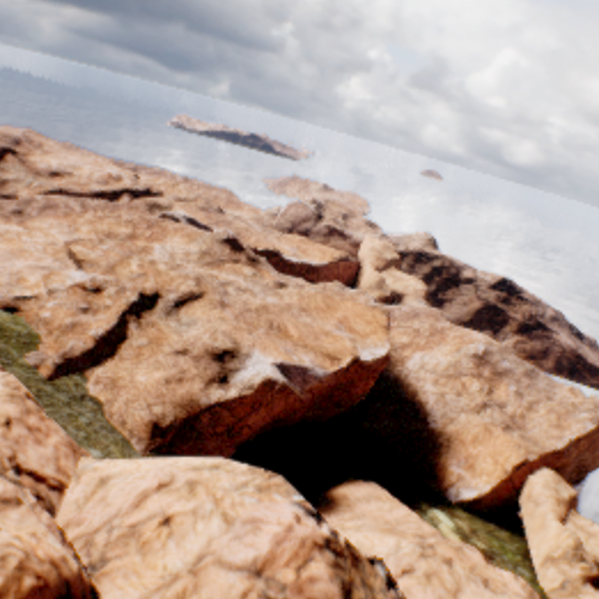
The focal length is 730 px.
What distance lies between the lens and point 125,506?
1035 inches

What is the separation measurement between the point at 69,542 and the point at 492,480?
38.9m

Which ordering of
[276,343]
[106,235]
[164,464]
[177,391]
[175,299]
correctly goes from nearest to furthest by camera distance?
[164,464], [177,391], [276,343], [175,299], [106,235]

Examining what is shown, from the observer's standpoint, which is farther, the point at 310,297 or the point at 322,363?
the point at 310,297

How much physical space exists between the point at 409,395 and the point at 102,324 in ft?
105

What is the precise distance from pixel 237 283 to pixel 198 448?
857 inches

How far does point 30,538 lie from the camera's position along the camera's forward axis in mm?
22255

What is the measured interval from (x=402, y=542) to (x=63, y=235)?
130 ft

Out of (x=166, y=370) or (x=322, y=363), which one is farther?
(x=322, y=363)

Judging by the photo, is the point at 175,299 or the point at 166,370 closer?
the point at 166,370

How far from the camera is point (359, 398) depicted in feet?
191

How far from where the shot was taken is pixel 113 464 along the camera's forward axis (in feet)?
97.9

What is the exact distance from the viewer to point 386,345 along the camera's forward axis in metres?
55.7

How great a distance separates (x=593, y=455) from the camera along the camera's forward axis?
65415 millimetres

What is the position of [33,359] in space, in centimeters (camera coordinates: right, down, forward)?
(-1453, 330, 3995)

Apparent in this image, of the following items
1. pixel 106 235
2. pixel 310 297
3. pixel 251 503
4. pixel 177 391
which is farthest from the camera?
pixel 106 235

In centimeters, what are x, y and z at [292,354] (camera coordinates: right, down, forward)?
(-46, 359, 4713)

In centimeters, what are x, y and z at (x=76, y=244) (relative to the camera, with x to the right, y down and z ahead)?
(-1844, -448, 6056)

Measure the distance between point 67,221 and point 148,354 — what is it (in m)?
24.8

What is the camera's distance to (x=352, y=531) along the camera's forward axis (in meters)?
37.9

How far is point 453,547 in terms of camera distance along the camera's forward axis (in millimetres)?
38507

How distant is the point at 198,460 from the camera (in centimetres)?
2964

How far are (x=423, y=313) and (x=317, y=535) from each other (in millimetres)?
55253
